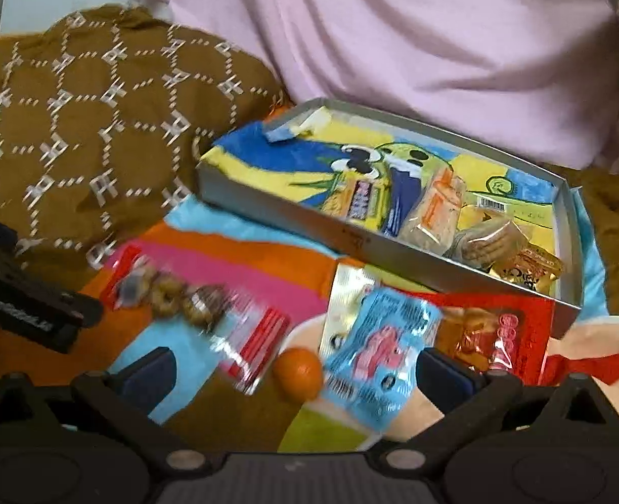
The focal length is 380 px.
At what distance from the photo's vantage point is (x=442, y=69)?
0.46 m

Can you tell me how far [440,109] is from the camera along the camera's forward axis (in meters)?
0.47

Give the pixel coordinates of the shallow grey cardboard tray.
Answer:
(570, 258)

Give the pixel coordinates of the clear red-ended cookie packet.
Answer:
(197,308)

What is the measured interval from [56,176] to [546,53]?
628mm

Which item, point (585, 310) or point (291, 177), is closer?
point (585, 310)

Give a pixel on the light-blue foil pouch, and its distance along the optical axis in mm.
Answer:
[377,356], 235 mm

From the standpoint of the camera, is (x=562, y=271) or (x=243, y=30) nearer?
(x=562, y=271)

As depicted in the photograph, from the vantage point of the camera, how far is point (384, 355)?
233 mm

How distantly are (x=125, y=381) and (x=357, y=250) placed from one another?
0.23m

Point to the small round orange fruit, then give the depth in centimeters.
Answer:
[298,373], 22.2 centimeters

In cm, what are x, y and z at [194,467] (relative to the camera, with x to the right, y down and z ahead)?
(-1.9, 3.6, 5.3)

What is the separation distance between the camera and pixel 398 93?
47.1 cm

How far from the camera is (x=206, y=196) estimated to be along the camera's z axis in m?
0.35

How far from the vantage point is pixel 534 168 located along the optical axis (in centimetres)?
39.6

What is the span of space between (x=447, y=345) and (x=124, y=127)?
353mm

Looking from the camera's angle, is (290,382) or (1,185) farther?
(1,185)

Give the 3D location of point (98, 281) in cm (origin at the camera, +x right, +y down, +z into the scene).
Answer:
(-17.0, 2.4, 26.9)

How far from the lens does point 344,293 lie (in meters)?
0.28

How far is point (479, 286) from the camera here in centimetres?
24.2

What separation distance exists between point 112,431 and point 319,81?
53.5 cm
